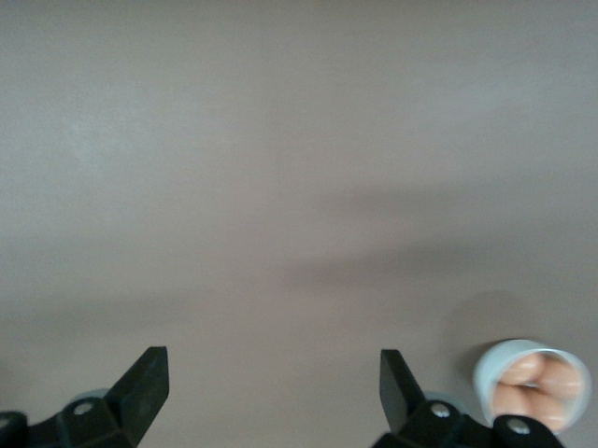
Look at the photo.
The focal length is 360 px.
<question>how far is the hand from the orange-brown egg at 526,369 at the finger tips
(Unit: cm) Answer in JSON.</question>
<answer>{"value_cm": 38.6}</answer>
